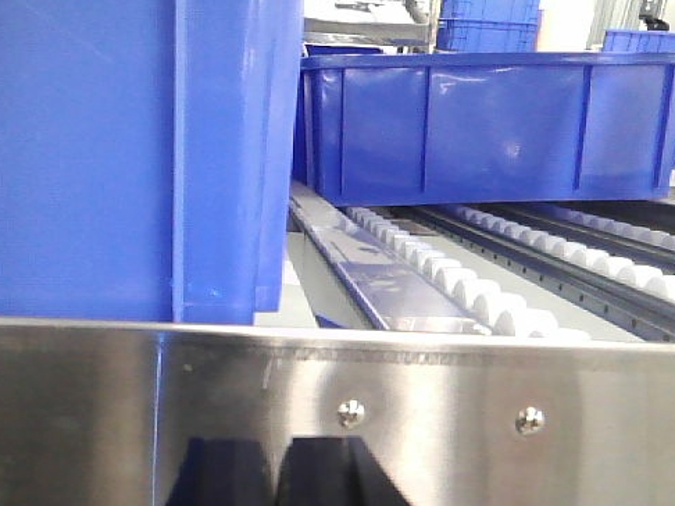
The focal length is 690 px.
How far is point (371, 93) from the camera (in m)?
0.805
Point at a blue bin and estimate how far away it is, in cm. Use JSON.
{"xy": [439, 128], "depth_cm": 83.1}
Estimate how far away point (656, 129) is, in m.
0.883
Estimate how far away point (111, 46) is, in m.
0.214
